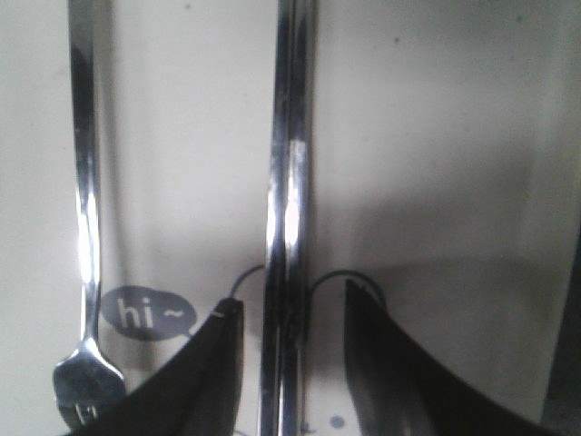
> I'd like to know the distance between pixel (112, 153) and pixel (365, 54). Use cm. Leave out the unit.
7.7
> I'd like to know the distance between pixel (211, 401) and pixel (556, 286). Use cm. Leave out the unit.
9.4
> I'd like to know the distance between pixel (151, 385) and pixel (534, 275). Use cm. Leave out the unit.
9.8
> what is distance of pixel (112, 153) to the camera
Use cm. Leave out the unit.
13.2
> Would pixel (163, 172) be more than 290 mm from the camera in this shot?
no
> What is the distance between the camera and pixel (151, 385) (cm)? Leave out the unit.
7.5
